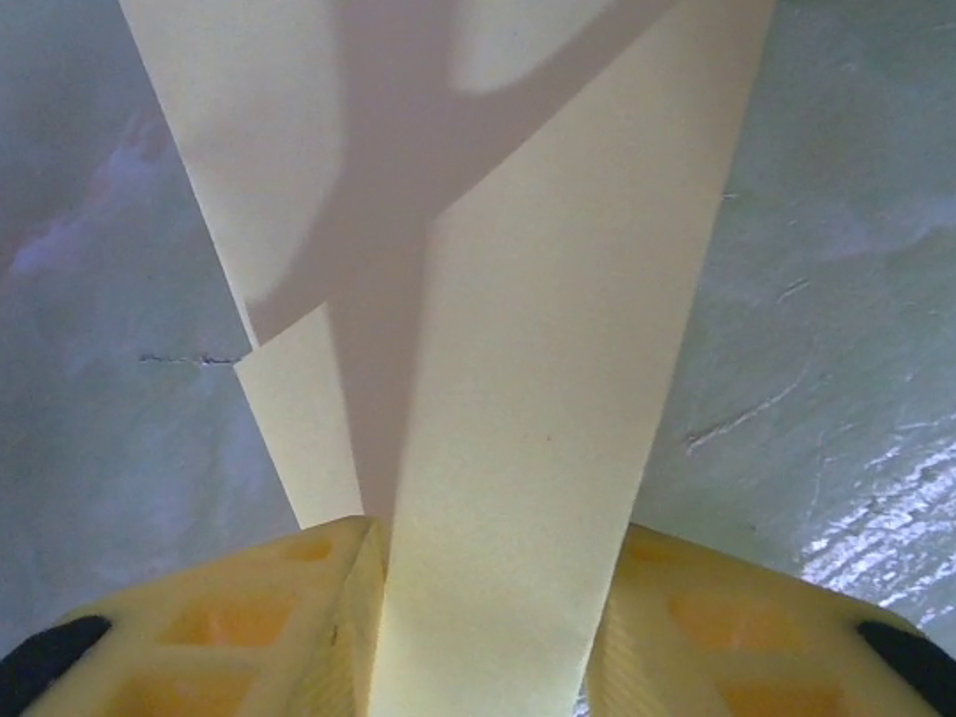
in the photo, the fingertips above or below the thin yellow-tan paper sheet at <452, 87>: Below.
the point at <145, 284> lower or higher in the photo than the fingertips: Higher.
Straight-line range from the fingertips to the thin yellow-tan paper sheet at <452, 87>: 6 centimeters.
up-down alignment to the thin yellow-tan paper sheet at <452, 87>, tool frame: Up by 5 centimeters.
